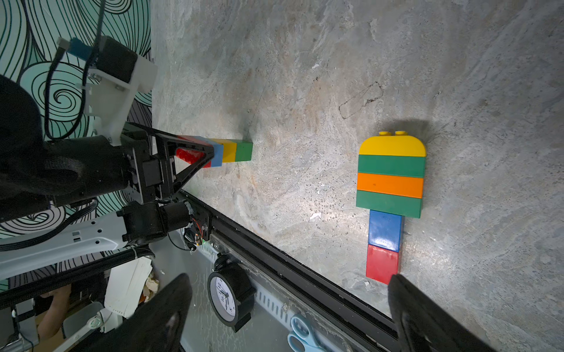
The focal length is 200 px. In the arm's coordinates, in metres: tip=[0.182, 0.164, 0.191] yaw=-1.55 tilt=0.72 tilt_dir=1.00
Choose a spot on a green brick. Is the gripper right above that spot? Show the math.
Green brick: at (394, 204)
Going straight down, the gripper lands at: (372, 212)
Offset right in the picture ≈ 0.022 m
Offset up in the picture ≈ 0.012 m
Picture right, in the arm's axes = (cos(yaw), sin(yaw)) = (cos(-1.55), sin(-1.55)) = (0.021, -1.000)
Picture up, in the arm's axes = (-sin(yaw), cos(yaw)) = (1.000, 0.021)
Move = offset right * picture right + offset up * picture up = 0.022 * (0.021, -1.000) + 0.012 * (1.000, 0.021) = (0.012, -0.022) m
Goal = tip + move = (0.182, 0.164) + (0.012, -0.022) = (0.194, 0.142) m
Distance to move = sqrt(0.012^2 + (-0.022)^2) = 0.025 m
Lined up (within 0.02 m)? 0.025 >= 0.02, so no
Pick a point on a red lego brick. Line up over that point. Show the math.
Red lego brick: at (382, 259)
Going straight down, the gripper lands at: (372, 212)
Offset right in the picture ≈ 0.013 m
Offset up in the picture ≈ -0.048 m
Picture right, in the arm's axes = (cos(yaw), sin(yaw)) = (cos(-1.55), sin(-1.55)) = (0.021, -1.000)
Picture up, in the arm's axes = (-sin(yaw), cos(yaw)) = (1.000, 0.021)
Move = offset right * picture right + offset up * picture up = 0.013 * (0.021, -1.000) + (-0.048) * (1.000, 0.021) = (-0.048, -0.014) m
Goal = tip + move = (0.182, 0.164) + (-0.048, -0.014) = (0.134, 0.150) m
Distance to move = sqrt((-0.048)^2 + (-0.014)^2) = 0.050 m
Lined up to begin with (within 0.02 m)? 0.050 >= 0.02, so no
